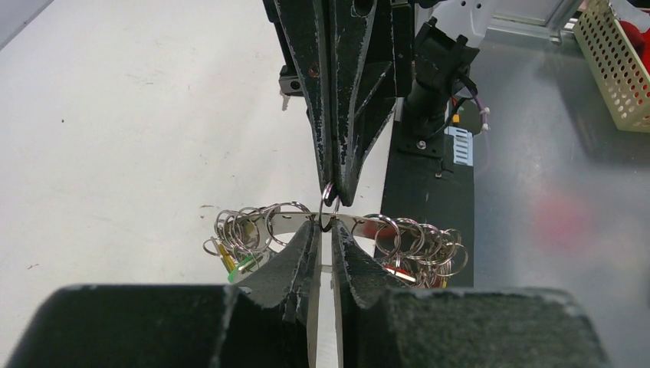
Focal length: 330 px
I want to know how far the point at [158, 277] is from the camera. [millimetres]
408 mm

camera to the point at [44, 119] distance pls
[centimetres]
49.3 cm

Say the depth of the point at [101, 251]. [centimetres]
41.9 cm

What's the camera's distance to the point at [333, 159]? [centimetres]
14.7 cm

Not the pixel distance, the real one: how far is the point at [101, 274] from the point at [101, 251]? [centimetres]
3.0 cm

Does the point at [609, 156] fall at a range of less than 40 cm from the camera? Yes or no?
No

